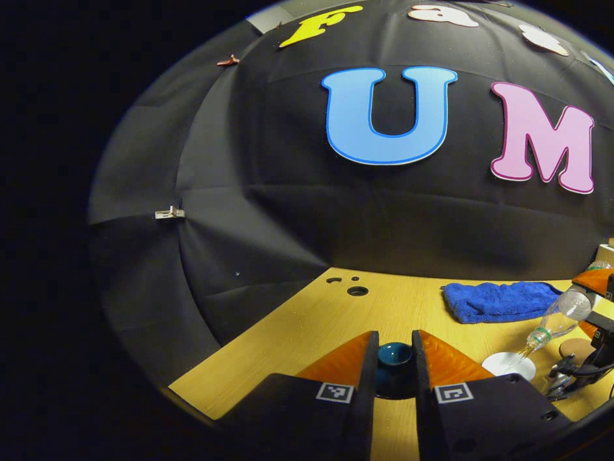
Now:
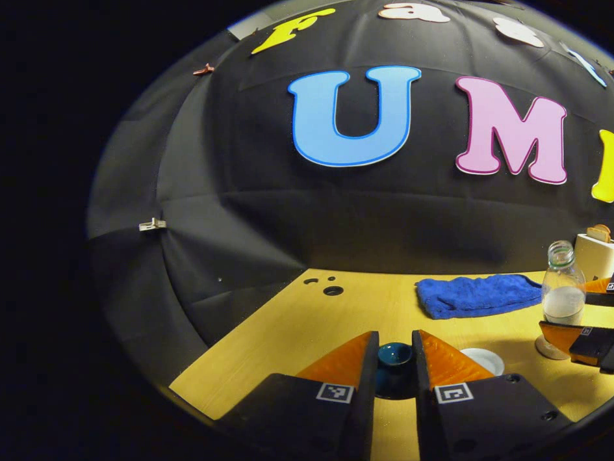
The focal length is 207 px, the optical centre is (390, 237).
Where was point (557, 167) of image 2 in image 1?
[585, 177]
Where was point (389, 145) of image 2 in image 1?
[426, 145]
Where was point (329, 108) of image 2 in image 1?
[364, 105]
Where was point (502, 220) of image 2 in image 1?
[531, 226]
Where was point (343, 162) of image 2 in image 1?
[378, 160]
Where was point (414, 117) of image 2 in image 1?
[450, 119]
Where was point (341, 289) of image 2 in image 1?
[365, 290]
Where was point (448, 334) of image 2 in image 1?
[476, 338]
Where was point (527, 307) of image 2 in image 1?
[550, 314]
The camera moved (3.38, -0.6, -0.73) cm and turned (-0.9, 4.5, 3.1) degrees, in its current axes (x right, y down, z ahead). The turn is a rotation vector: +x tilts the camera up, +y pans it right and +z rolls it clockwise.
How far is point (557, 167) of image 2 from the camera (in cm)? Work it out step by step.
In image 1: (585, 177)
Lens distortion: too large to triangulate
Depth: about 37.9 cm
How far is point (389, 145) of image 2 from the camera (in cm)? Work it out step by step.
In image 1: (426, 145)
Lens distortion: too large to triangulate
Depth: about 40.8 cm
